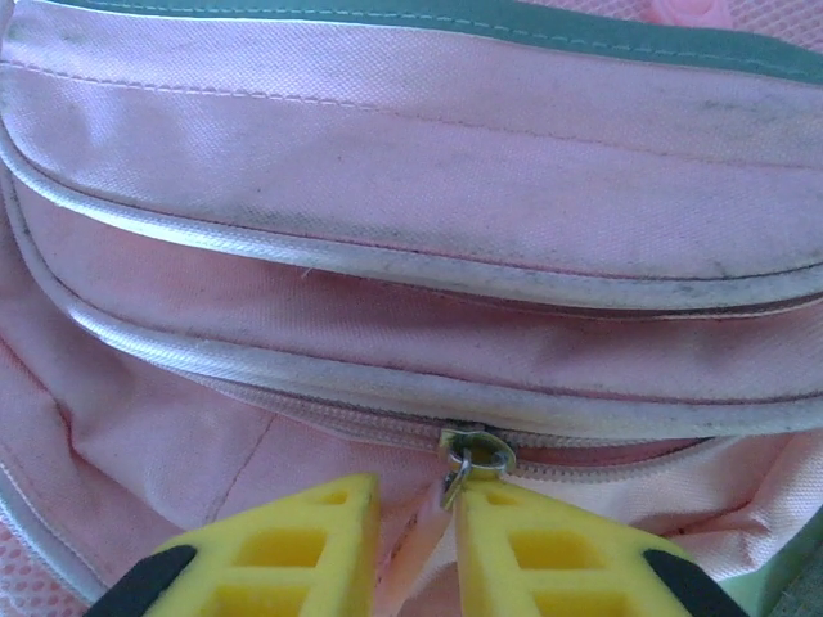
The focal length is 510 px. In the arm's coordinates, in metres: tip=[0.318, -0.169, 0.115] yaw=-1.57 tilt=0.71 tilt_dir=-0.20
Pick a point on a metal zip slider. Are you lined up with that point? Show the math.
Metal zip slider: pixel (473, 453)
Where the gripper would land, going straight down: (415, 464)
Offset right in the picture ≈ 0.009 m
Offset up in the picture ≈ 0.003 m
Picture right, in the arm's axes = (cos(yaw), sin(yaw)) = (cos(-1.57), sin(-1.57)) = (0.001, -1.000)
Picture up, in the arm's axes = (-sin(yaw), cos(yaw)) = (1.000, 0.001)
Move = offset right × picture right + offset up × picture up = 0.009 × (0.001, -1.000) + 0.003 × (1.000, 0.001) = (0.003, -0.009) m
Goal = tip + move = (0.318, -0.169) + (0.003, -0.009) = (0.321, -0.178) m
Length of the move = √(0.003² + (-0.009)²) = 0.009 m
Lined up (within 0.02 m)? 0.009 < 0.02, so yes
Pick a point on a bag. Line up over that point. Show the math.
Bag: pixel (412, 193)
Where the gripper would land, going straight down: (415, 464)
Offset right in the picture ≈ -0.004 m
Offset up in the picture ≈ 0.046 m
Picture right, in the arm's axes = (cos(yaw), sin(yaw)) = (cos(-1.57), sin(-1.57)) = (0.001, -1.000)
Picture up, in the arm's axes = (-sin(yaw), cos(yaw)) = (1.000, 0.001)
Move = offset right × picture right + offset up × picture up = -0.004 × (0.001, -1.000) + 0.046 × (1.000, 0.001) = (0.046, 0.004) m
Goal = tip + move = (0.318, -0.169) + (0.046, 0.004) = (0.364, -0.165) m
Length of the move = √(0.046² + 0.004²) = 0.046 m
Lined up to begin with (within 0.02 m)? 0.046 ≥ 0.02, so no
